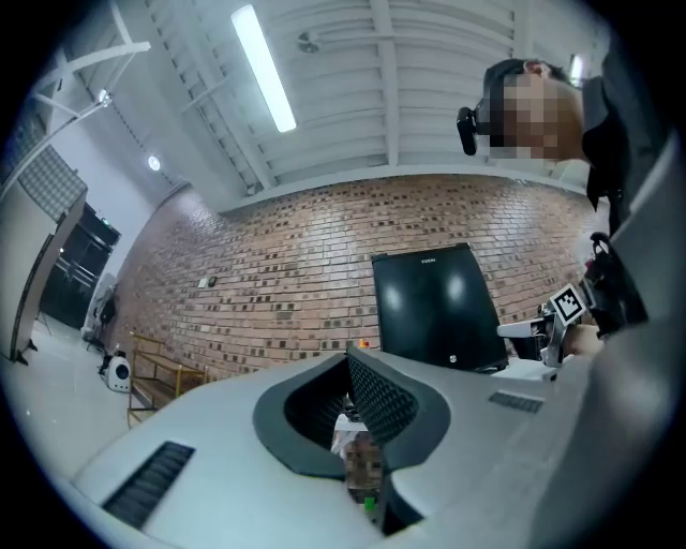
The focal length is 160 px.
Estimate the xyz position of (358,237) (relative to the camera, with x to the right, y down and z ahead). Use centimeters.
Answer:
(9.4, -26.1, 119.5)

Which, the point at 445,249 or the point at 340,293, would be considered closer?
the point at 445,249

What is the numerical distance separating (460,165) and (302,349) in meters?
2.45

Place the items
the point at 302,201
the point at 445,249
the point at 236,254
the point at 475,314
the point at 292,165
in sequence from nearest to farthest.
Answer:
the point at 475,314
the point at 445,249
the point at 236,254
the point at 302,201
the point at 292,165

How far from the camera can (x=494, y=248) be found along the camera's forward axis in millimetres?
974

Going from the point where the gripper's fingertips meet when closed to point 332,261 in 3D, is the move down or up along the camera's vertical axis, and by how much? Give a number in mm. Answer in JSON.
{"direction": "up", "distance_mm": 132}

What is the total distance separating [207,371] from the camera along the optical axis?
84.1cm

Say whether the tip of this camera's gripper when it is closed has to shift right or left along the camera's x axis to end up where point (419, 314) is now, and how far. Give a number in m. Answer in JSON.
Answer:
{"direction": "right", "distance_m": 0.228}

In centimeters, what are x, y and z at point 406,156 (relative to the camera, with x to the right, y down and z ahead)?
(75.7, -145.3, 169.8)

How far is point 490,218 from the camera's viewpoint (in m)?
1.11

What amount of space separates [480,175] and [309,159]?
2.09 metres

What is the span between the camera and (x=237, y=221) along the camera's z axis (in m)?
1.59

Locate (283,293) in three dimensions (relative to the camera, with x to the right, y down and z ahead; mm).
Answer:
(-429, 145, 1063)

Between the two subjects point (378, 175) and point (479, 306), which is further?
point (378, 175)

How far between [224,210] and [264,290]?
1597 mm

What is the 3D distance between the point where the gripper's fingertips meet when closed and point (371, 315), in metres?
0.83

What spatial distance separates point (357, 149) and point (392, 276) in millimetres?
1833

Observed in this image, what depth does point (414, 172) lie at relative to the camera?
1.52m

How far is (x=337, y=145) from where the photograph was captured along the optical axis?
5.235 feet

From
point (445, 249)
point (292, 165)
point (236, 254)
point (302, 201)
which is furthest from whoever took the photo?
point (292, 165)

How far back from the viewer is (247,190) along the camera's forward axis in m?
1.87

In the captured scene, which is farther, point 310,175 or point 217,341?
point 310,175

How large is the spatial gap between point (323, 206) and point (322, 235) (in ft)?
1.21

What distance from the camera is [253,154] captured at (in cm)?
145.3

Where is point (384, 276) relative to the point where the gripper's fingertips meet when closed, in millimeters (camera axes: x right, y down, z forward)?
(131, -39, 469)

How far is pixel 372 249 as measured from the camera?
1.12m

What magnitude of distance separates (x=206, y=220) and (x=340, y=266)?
7.076 ft
